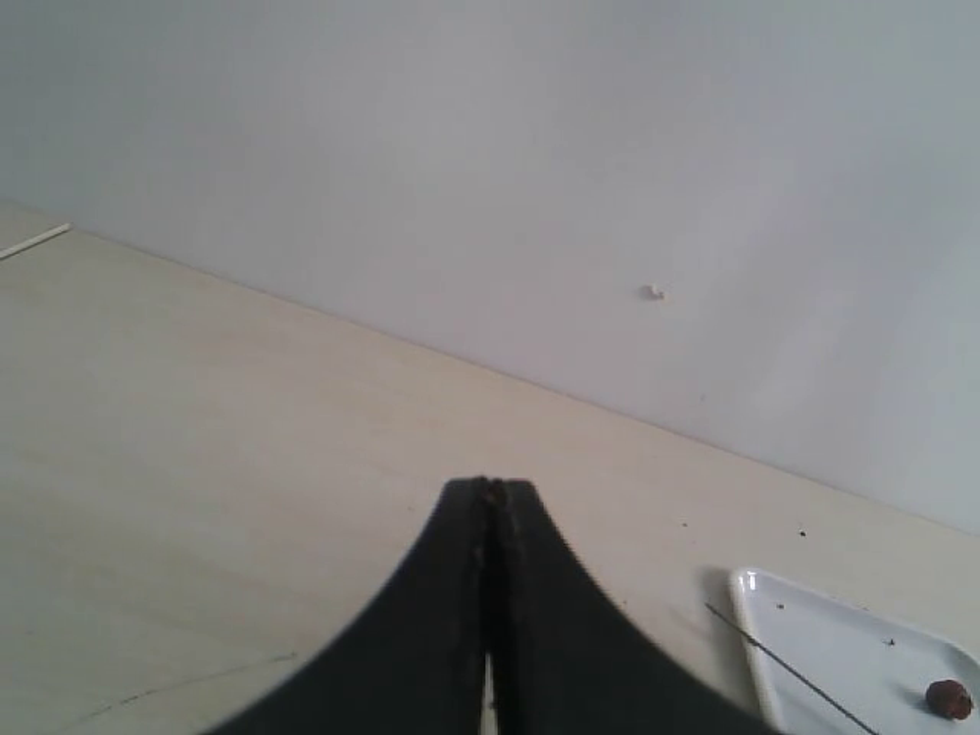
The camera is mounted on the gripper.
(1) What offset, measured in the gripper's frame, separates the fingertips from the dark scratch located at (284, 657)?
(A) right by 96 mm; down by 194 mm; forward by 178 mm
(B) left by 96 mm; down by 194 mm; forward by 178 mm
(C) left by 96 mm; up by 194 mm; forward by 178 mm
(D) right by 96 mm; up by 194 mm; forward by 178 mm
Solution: B
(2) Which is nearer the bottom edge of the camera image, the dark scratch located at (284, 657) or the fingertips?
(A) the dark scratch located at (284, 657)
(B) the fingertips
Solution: A
